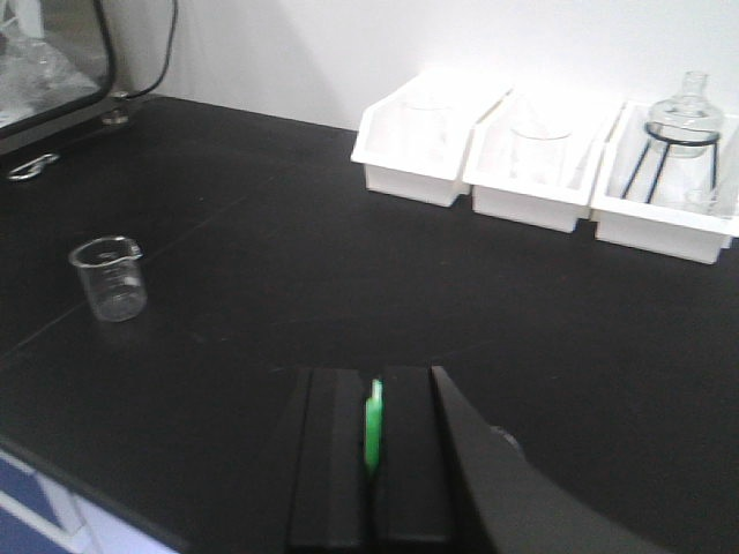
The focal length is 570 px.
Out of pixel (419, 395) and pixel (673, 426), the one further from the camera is pixel (673, 426).
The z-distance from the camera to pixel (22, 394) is 51.1 cm.
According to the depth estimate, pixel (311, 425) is 9.8 cm from the camera.
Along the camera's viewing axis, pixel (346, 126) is 105.9 cm out.
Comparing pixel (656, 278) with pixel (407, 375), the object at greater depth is pixel (656, 278).
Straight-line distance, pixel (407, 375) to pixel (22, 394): 51.7 cm.
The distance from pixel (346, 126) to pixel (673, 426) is 76.0 cm.
